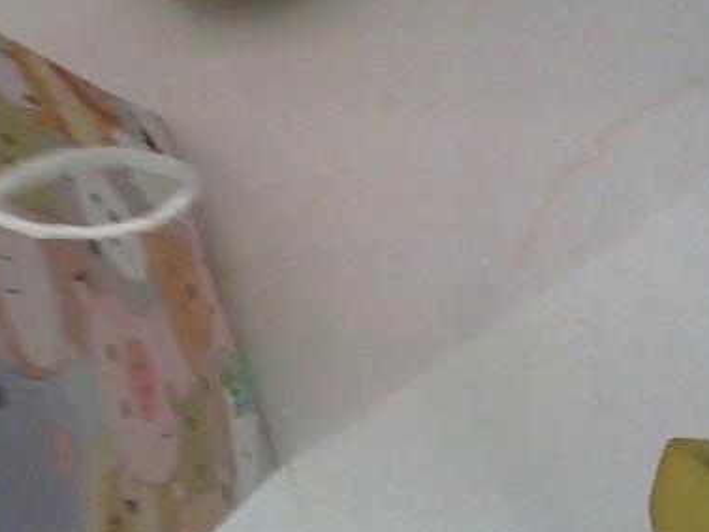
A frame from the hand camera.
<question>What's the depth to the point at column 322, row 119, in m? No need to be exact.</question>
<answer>0.39</answer>
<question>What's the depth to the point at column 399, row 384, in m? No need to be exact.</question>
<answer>0.38</answer>
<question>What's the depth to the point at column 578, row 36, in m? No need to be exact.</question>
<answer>0.38</answer>
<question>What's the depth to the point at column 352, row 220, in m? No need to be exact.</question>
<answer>0.39</answer>
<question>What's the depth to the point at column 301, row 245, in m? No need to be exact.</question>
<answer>0.39</answer>
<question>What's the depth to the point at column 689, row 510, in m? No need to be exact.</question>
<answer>0.09</answer>
